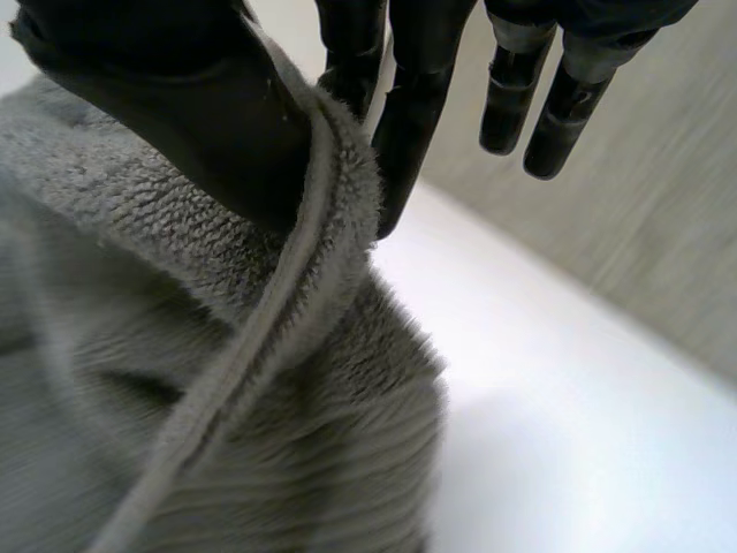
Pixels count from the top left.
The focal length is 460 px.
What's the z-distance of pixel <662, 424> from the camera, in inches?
18.0 in
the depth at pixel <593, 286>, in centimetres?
63.1 cm
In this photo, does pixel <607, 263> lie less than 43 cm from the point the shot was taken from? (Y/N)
N
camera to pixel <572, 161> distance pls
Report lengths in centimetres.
64.1 cm
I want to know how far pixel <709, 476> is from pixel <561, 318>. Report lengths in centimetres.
21.3 cm
